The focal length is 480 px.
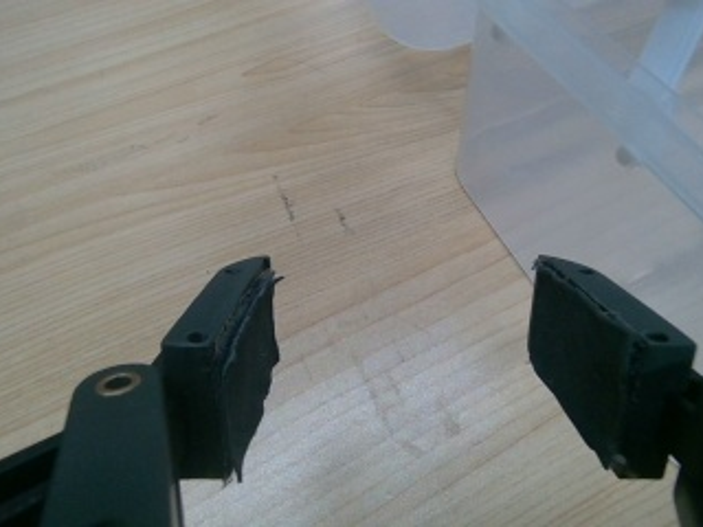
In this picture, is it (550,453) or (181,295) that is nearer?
(550,453)

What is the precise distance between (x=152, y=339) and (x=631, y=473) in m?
0.17

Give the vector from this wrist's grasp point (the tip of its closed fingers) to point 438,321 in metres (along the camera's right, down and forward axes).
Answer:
(0.025, 0.016, 0.079)

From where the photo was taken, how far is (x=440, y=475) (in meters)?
0.16

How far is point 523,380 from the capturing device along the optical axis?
178 mm

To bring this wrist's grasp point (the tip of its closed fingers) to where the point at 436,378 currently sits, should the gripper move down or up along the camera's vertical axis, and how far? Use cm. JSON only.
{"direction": "down", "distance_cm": 3.7}

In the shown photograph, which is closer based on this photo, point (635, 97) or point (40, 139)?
point (635, 97)

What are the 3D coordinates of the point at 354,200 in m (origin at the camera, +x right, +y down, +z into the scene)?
(0.002, -0.029, 0.225)

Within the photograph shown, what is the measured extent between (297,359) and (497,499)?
0.09 meters

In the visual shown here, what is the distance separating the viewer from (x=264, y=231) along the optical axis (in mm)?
219

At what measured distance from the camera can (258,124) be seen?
25.4 centimetres

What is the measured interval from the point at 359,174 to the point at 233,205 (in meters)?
0.06

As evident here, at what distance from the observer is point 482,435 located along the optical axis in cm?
17.0

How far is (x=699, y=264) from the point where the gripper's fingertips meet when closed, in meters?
0.08

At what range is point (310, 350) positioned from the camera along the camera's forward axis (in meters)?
0.19

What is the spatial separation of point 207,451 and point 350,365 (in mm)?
115

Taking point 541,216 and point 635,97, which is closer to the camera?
point 635,97

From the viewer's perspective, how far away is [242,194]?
23.1 centimetres

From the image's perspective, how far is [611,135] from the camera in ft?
0.42

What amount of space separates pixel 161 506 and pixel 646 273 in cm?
14.2

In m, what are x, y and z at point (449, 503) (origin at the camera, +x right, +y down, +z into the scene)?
(0.033, 0.081, 0.160)

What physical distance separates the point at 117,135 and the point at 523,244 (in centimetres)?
21.4

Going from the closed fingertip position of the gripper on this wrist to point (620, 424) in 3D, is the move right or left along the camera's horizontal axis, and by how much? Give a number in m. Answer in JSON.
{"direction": "right", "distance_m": 0.031}

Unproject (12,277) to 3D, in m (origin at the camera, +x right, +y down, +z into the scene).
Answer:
(-0.153, 0.006, 0.214)

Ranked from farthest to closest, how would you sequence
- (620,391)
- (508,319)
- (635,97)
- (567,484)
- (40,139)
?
(40,139) > (508,319) > (567,484) > (635,97) > (620,391)

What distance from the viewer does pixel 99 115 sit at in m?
0.26

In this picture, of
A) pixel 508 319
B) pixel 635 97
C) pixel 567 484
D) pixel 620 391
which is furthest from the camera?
pixel 508 319
